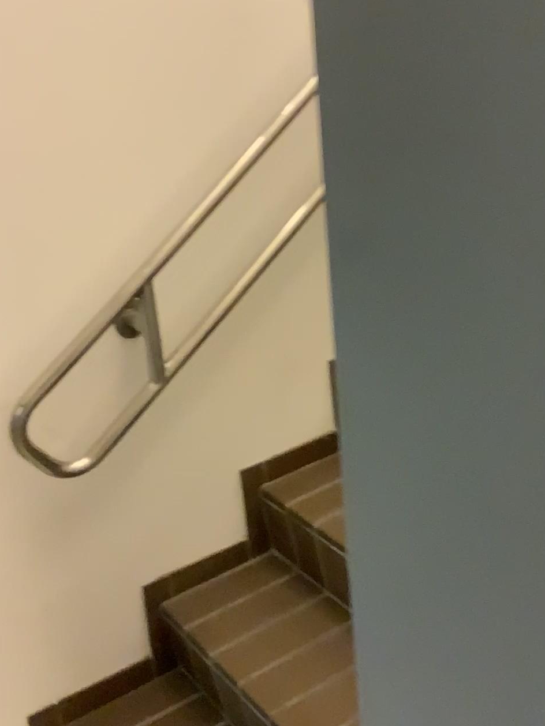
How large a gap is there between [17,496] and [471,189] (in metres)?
1.52

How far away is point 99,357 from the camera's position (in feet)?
5.95

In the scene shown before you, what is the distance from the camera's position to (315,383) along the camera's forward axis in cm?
214

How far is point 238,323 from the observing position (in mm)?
1975

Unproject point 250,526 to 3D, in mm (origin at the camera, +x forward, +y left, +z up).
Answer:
(2151, 50, -376)

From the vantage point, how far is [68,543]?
74.3 inches

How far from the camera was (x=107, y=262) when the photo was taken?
1.77 meters

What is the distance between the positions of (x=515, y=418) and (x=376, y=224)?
0.43 feet

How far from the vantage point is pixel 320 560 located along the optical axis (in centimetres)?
198

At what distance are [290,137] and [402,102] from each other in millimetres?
1509

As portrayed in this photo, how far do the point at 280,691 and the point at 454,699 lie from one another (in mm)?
1268

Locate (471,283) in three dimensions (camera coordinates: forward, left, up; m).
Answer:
(0.45, -0.10, 0.04)

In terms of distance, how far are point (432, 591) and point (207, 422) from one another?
4.84 ft

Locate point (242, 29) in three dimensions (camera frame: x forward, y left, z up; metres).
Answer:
(1.79, 0.06, 0.65)

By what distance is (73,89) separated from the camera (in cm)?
163

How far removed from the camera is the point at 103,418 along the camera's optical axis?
6.08ft

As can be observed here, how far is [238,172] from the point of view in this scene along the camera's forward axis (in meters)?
1.87

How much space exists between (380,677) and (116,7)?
1.36 metres
